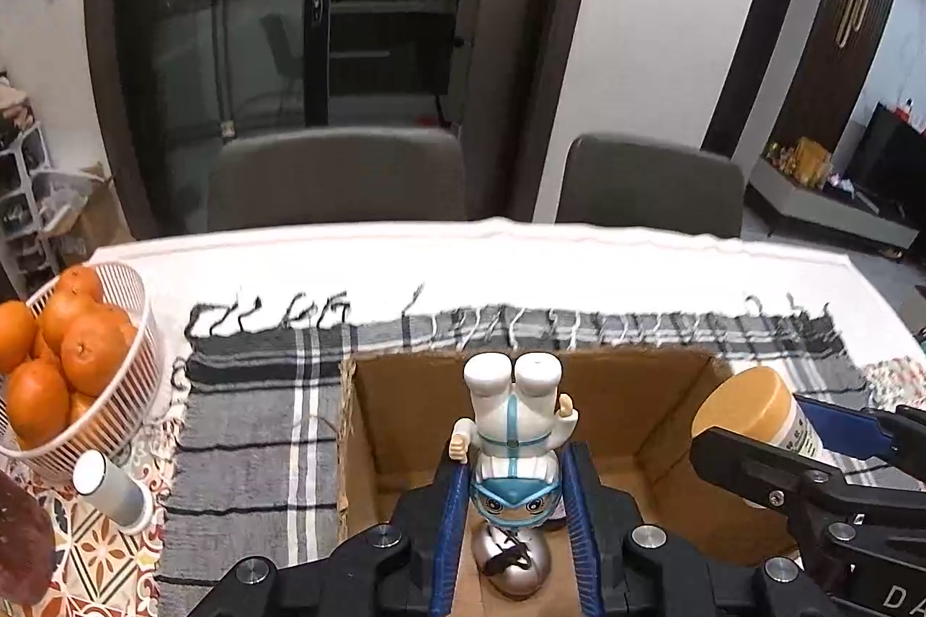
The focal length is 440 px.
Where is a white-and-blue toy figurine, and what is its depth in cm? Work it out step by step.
Pixel: (522, 423)
Edge pixels: (453, 427), (558, 447)
Size in the image = sqrt((558 - 453)^2 + (447 - 427)^2) = 107 px
Real size ≈ 2.8 cm
Distance = focal length * real size / size in the image = 440 * 2.8 / 107 = 11.5 cm
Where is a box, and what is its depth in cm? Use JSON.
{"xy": [638, 400], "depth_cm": 30.2}
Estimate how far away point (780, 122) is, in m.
2.15
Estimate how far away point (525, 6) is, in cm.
116.0
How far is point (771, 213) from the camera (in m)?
2.34
